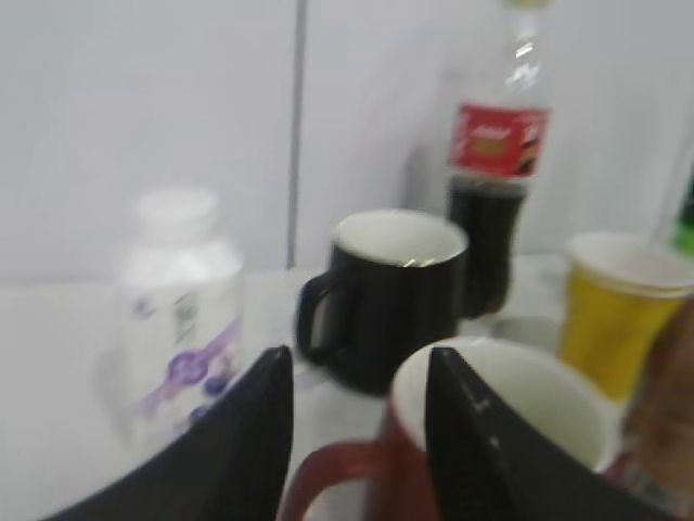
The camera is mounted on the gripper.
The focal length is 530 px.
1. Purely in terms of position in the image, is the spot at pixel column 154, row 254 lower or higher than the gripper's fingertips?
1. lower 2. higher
2
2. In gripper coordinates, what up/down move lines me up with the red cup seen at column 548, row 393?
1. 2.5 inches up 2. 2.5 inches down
2
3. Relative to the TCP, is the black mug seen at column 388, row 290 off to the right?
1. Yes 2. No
1
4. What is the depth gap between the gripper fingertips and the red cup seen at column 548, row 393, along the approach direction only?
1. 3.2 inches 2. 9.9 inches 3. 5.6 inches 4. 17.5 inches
1
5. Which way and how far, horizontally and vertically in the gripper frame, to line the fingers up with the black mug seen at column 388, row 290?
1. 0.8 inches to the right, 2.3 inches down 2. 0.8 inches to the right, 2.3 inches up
1
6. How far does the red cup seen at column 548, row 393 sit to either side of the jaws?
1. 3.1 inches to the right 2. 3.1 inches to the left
1
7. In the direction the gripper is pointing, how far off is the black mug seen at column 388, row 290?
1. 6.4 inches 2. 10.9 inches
1
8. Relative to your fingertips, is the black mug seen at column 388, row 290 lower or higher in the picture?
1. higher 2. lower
1
